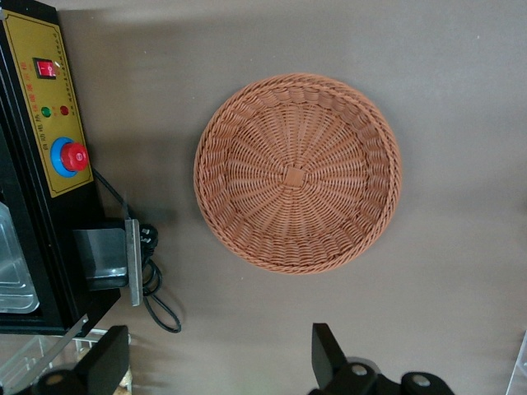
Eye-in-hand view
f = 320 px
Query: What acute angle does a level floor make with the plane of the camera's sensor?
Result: About 18°
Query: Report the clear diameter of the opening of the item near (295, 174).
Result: About 27.3cm
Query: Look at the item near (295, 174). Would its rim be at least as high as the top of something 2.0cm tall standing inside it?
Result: Yes
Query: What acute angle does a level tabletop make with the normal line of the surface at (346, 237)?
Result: About 45°
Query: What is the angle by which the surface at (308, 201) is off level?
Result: About 1°
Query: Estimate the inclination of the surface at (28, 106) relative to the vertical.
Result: About 5°
